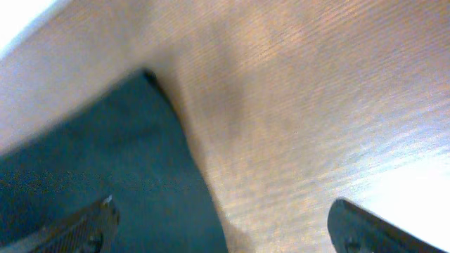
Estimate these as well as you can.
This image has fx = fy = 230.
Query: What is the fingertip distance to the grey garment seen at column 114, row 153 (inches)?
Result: roughly 5.9 inches
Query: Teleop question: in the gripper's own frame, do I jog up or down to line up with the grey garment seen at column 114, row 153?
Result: down
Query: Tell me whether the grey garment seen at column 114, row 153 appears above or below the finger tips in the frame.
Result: above
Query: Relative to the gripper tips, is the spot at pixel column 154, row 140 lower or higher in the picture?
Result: higher
